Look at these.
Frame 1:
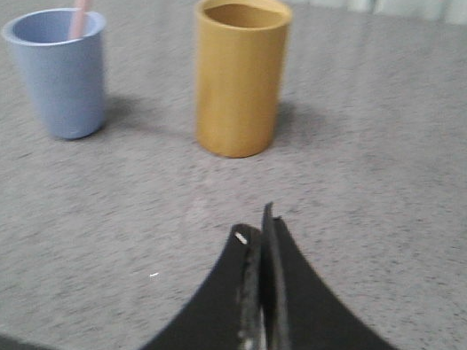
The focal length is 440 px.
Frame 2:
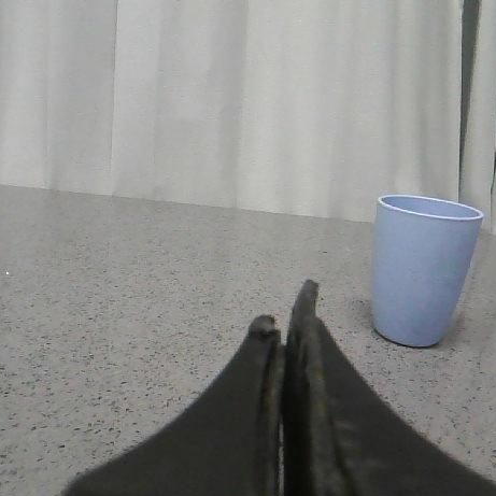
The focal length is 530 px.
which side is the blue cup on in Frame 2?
Right.
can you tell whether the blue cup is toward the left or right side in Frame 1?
Left.
